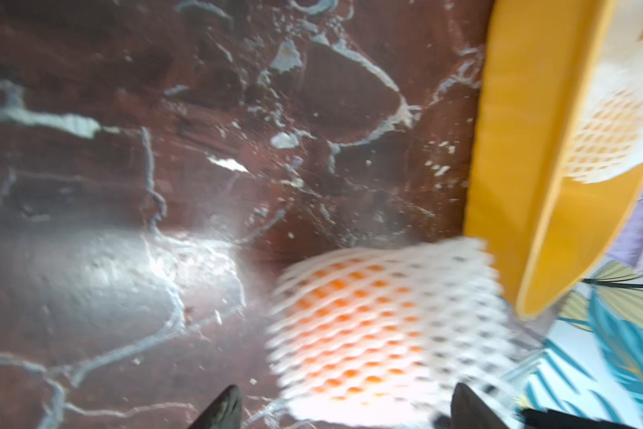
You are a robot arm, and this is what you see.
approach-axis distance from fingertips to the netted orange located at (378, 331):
23 millimetres
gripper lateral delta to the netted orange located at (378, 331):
13 millimetres right
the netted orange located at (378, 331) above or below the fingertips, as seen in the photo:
above
